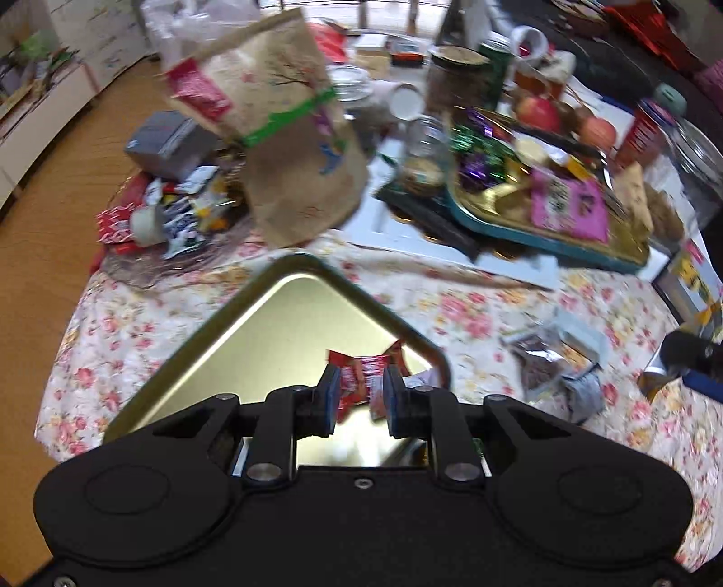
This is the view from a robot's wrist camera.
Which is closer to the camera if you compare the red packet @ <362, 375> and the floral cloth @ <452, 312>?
the red packet

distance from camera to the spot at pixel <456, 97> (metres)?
0.398 metres

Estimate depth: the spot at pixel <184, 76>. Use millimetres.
222 millimetres

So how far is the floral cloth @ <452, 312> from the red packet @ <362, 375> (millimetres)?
115 millimetres

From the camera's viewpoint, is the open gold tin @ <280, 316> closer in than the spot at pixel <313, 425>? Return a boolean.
false

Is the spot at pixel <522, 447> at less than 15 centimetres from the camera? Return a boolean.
true

